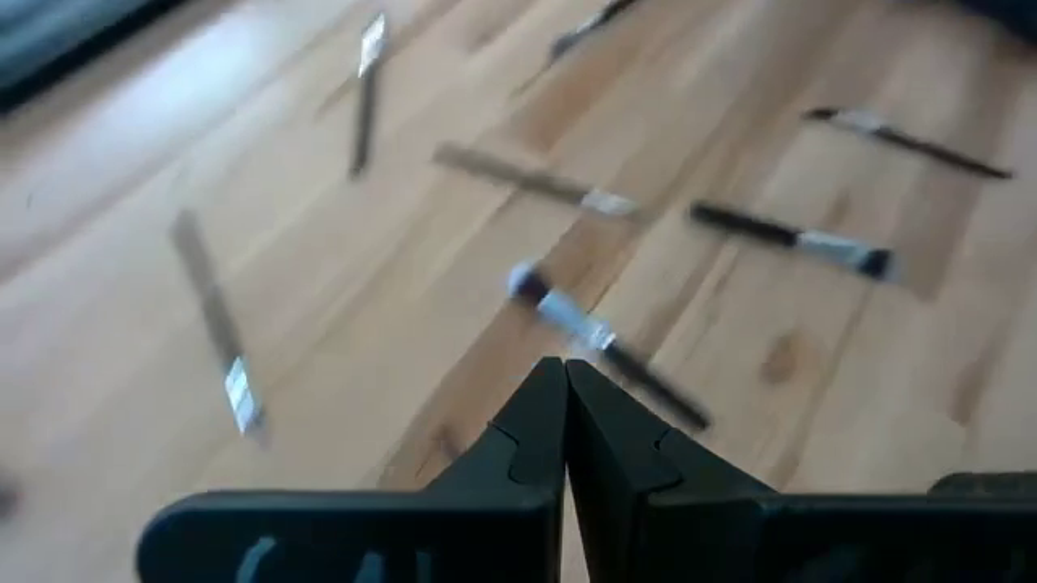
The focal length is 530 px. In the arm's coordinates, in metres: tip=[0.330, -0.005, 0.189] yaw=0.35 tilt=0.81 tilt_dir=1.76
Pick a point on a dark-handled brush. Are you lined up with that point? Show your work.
Dark-handled brush: pixel (608, 344)
Going straight down, the gripper lands at: (485, 485)
Gap right in the picture ≈ 0.069 m
Gap up in the picture ≈ 0.079 m
Picture right, in the arm's axes = (cos(yaw), sin(yaw)) = (cos(0.35), sin(0.35)) = (0.939, 0.343)
Picture up, in the arm's axes = (-sin(yaw), cos(yaw)) = (-0.343, 0.939)
Move = gap right · picture right + gap up · picture up = 0.069 · (0.939, 0.343) + 0.079 · (-0.343, 0.939) = (0.038, 0.098) m
New position = tip + move = (0.330, -0.005) + (0.038, 0.098) = (0.368, 0.093) m
Distance to move = √(0.038² + 0.098²) = 0.105 m
Lined up (within 0.02 m)? 0.105 ≥ 0.02, so no
